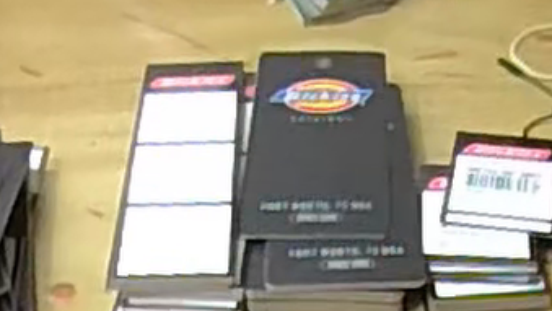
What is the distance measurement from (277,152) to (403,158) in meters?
0.044

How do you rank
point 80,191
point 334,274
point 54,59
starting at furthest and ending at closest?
point 54,59 → point 80,191 → point 334,274

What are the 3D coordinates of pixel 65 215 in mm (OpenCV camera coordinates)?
(-74, 21, 400)

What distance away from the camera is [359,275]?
1.144 feet

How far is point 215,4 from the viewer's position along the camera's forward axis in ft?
1.684

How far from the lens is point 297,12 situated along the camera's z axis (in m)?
0.499

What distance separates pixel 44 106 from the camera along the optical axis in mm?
454

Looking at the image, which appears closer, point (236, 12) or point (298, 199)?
point (298, 199)

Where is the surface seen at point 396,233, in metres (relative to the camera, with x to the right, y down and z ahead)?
(0.039, 0.025, 0.363)

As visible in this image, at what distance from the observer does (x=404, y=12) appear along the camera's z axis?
0.497 m

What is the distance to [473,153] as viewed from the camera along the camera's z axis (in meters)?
0.399

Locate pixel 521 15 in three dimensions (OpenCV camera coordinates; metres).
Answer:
(0.106, -0.060, 0.492)

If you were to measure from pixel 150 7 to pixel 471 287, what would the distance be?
22.6 centimetres

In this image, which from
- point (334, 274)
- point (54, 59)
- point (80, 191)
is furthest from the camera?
point (54, 59)

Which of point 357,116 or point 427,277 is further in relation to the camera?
point 357,116

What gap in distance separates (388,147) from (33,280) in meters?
0.130

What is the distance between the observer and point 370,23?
1.610ft

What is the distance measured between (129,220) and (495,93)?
0.161 meters

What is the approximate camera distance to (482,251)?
359mm

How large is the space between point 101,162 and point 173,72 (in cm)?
4.5

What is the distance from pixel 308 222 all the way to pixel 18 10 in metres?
0.208

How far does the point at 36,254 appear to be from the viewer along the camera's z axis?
387mm

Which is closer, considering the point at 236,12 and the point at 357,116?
the point at 357,116
